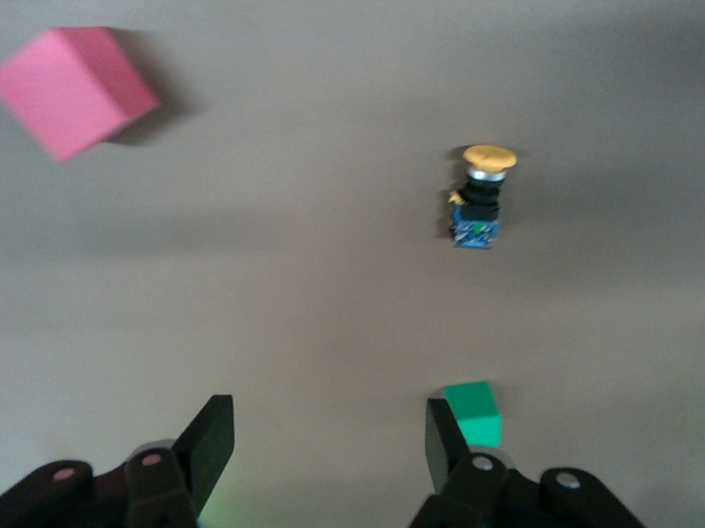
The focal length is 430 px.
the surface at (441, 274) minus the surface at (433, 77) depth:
8.9 centimeters
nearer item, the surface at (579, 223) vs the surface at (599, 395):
The surface at (579, 223)
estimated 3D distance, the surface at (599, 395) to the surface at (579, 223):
23.4 centimeters
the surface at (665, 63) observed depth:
31.3 centimeters
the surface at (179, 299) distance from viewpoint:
41.2 centimeters
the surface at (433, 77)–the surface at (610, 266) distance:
24.8 centimeters
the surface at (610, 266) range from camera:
40.3 centimeters
